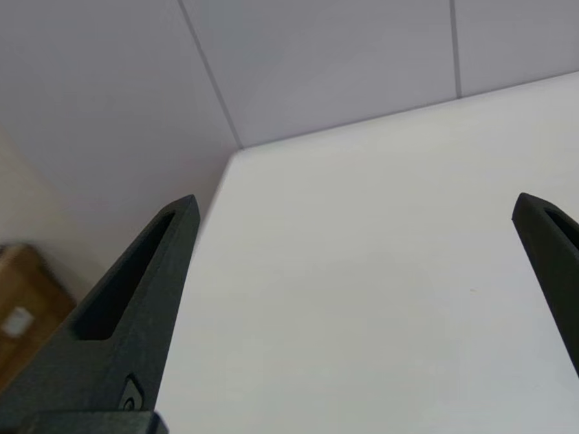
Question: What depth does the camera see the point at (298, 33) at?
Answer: The depth is 66.5 cm.

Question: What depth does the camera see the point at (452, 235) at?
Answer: The depth is 43.7 cm.

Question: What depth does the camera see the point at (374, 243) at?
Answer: The depth is 46.6 cm.

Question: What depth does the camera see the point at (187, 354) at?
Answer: The depth is 42.1 cm.

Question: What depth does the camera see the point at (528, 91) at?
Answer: The depth is 63.9 cm.

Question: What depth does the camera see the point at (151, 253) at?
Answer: The depth is 10.2 cm.

